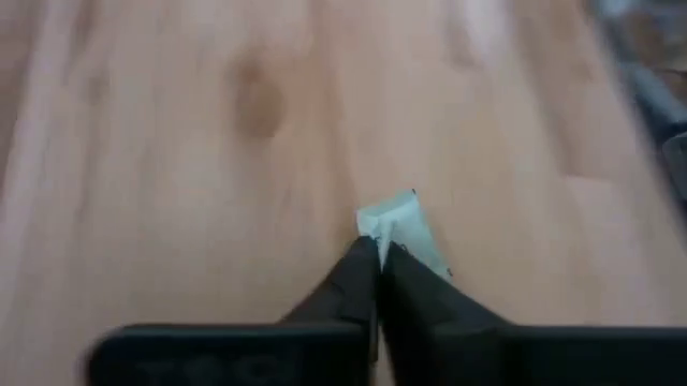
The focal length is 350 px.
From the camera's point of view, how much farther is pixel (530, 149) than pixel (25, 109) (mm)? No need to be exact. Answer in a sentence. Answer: Depth-wise, pixel (530, 149) exceeds pixel (25, 109) by 89 mm.
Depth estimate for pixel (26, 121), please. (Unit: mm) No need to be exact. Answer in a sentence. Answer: The distance from the camera to pixel (26, 121) is 101 mm.
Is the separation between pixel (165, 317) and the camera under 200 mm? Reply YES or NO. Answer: YES
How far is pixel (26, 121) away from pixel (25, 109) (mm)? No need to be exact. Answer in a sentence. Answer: Going straight from pixel (26, 121) to pixel (25, 109) covers 4 mm.
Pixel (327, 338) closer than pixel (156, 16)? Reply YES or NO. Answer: YES
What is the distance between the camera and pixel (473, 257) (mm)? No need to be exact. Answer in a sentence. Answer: The depth at pixel (473, 257) is 149 mm.
